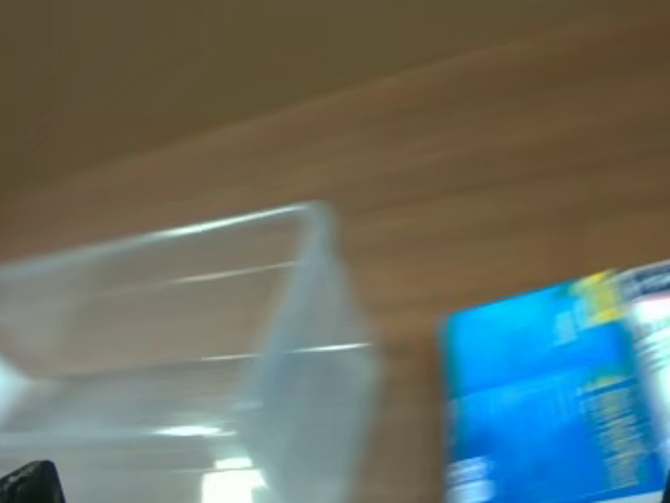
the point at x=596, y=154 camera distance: 397 millimeters.
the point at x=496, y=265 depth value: 363 millimeters.
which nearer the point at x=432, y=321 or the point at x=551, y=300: The point at x=551, y=300.
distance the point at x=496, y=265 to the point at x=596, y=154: 110 millimeters.
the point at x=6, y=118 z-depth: 805 millimeters.
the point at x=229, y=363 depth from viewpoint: 402 millimeters.
